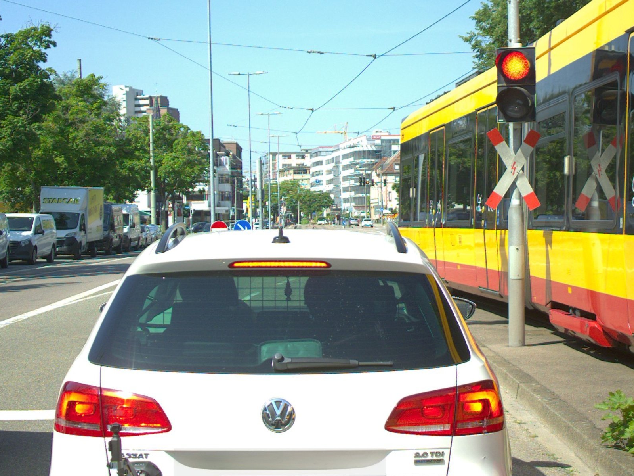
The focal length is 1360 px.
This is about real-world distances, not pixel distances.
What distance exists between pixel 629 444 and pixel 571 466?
432 millimetres

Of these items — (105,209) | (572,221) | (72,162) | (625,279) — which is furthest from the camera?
(72,162)

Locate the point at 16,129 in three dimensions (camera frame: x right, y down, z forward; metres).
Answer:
(-12.03, -4.29, 54.24)

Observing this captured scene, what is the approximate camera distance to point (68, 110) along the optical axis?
63.9 m

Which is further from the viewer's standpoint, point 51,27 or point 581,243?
point 51,27

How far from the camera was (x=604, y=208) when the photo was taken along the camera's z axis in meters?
13.6

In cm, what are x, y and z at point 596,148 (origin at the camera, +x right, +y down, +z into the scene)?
(276, -88, 1343)

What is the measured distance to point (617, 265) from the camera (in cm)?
1134

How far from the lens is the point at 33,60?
55223mm

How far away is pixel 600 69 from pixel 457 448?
9.12 meters

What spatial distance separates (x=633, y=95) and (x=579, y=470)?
16.2 ft

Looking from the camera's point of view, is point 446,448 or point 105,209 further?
point 105,209

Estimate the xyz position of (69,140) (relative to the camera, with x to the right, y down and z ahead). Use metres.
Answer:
(-11.86, -4.65, 65.06)

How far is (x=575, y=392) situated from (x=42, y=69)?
48641mm

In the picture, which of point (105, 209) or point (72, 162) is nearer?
point (105, 209)

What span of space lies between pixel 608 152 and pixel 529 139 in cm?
79

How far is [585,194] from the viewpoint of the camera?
1341 cm

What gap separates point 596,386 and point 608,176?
11.6 ft

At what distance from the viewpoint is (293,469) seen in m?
4.38

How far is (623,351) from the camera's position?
13.5 meters

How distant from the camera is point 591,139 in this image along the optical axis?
523 inches

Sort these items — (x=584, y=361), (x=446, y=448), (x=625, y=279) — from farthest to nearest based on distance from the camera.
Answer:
(x=584, y=361) > (x=625, y=279) > (x=446, y=448)

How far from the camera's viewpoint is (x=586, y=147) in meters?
13.2
